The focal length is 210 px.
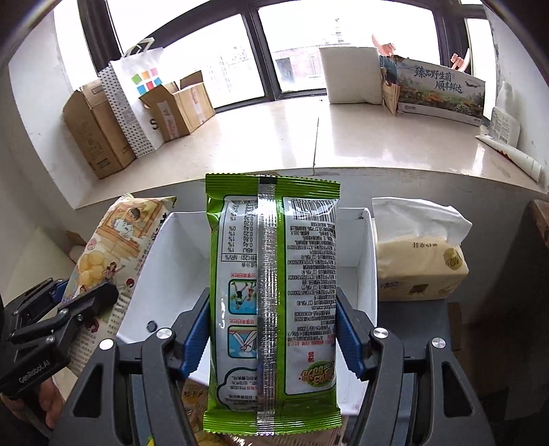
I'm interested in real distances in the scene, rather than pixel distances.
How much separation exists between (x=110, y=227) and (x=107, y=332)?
0.081m

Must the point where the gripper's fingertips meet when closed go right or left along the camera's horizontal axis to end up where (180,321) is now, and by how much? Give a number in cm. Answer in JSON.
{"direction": "left", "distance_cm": 4.2}

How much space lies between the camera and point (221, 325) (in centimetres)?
9.1

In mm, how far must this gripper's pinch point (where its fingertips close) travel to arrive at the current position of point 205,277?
265

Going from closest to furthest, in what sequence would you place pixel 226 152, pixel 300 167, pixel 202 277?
pixel 300 167 → pixel 202 277 → pixel 226 152

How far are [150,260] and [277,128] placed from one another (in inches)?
14.77

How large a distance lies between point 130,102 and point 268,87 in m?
0.501

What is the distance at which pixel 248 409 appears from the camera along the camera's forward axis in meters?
0.080

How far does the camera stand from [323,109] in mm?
477

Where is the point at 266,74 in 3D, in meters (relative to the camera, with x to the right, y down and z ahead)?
(-0.015, -0.602, 0.610)

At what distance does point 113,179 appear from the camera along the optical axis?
57.9 cm

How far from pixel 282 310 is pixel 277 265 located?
21mm

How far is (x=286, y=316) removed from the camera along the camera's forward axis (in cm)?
9.2

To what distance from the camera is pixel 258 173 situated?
0.317 metres

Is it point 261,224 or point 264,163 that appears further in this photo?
point 264,163

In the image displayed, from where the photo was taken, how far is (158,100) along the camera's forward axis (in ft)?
1.690

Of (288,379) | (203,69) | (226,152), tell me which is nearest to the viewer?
(288,379)

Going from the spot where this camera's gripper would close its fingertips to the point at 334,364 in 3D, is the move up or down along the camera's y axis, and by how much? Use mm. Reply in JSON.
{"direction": "down", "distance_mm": 28}

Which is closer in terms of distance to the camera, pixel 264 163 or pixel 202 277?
pixel 264 163

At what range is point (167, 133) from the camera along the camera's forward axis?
2.049ft

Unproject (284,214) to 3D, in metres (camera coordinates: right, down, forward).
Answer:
(0.007, -0.011, 0.106)

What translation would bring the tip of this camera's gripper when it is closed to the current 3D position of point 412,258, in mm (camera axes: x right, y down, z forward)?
(166, -12, 77)

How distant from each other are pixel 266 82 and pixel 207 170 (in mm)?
541

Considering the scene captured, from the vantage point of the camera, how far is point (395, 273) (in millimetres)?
206

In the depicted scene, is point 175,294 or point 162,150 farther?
point 162,150

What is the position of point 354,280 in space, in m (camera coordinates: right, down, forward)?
(0.123, 0.063, 0.287)

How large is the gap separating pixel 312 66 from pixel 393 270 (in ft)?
2.493
